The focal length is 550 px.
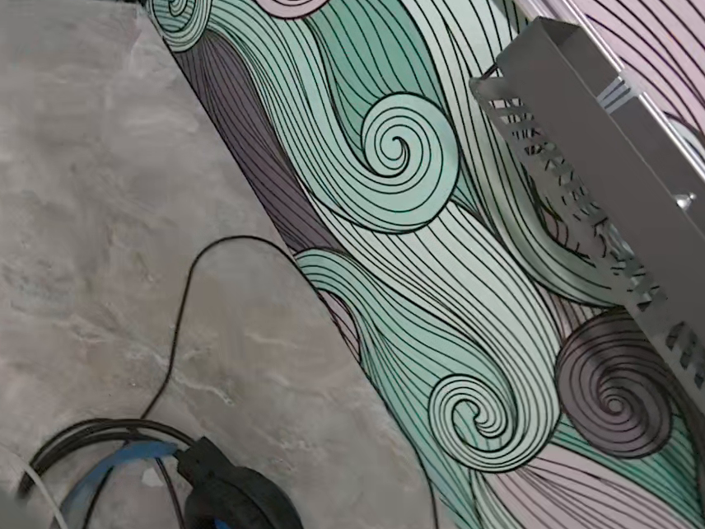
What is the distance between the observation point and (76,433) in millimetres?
420

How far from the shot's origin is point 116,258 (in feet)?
1.782

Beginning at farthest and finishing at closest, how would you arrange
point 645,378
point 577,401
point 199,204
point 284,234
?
point 284,234, point 199,204, point 577,401, point 645,378

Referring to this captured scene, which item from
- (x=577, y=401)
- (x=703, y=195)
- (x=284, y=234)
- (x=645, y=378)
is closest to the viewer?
(x=703, y=195)

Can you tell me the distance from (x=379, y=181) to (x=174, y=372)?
0.317m

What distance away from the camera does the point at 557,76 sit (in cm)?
39.9

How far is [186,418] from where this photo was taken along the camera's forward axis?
0.509 metres

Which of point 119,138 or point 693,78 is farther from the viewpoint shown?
point 119,138

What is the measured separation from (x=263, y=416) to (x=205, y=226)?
224 millimetres

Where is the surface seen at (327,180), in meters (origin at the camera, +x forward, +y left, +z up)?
(0.711, 0.036, 0.100)

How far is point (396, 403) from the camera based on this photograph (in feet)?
2.341

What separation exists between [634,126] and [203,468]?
1.426ft

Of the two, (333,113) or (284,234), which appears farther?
(284,234)

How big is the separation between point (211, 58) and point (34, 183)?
13.43 inches

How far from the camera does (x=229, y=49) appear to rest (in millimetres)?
750

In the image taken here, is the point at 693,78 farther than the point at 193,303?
No

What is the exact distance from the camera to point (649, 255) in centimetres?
39.2

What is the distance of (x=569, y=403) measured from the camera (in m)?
0.611

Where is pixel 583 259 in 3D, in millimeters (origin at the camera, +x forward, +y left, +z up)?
(576, -215, 5)

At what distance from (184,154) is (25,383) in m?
0.352

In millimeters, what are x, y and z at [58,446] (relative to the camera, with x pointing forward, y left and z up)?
(410, 234, -136)

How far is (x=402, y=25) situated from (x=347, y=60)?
7.5 cm

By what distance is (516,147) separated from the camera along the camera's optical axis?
0.422 metres
